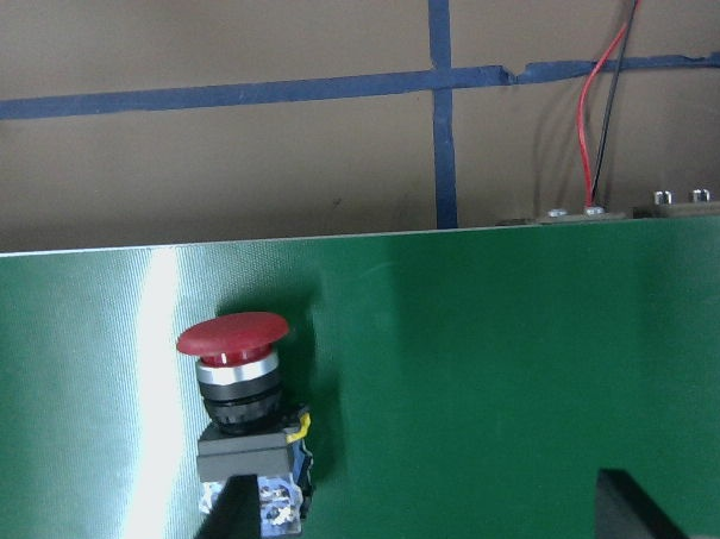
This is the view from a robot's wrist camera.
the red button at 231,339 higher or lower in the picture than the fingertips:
higher
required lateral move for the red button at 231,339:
left
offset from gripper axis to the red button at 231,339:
left 6.6 cm, up 3.4 cm
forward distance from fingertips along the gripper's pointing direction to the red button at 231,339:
4.1 cm
